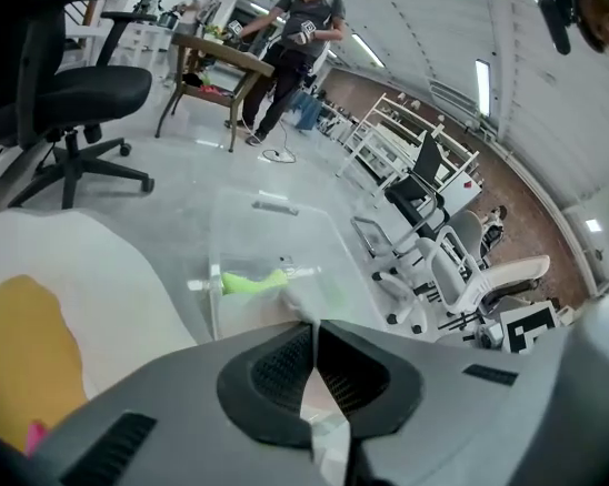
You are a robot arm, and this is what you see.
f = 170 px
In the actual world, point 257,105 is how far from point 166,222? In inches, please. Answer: 54.8
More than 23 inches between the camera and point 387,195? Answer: Yes
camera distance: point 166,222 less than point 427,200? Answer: Yes
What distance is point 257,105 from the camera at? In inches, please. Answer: 50.0
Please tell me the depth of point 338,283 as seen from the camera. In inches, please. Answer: 23.2
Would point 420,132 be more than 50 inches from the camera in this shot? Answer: Yes
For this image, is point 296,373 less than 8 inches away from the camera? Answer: Yes
